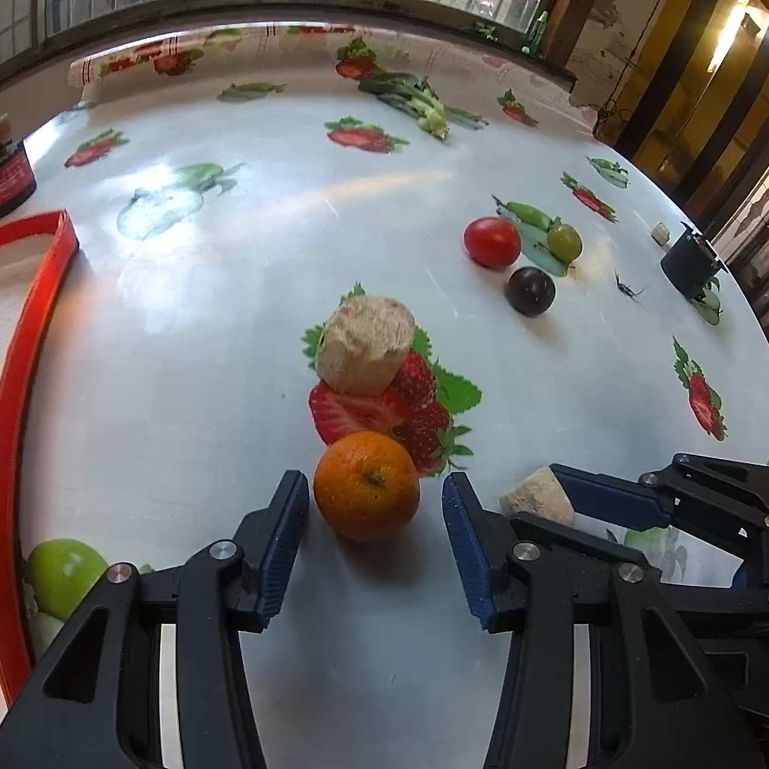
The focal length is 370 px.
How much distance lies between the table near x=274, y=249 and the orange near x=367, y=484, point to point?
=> Around 13.7 cm, point to point.
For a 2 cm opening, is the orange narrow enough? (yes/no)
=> no
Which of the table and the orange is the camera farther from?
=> The table is farther.
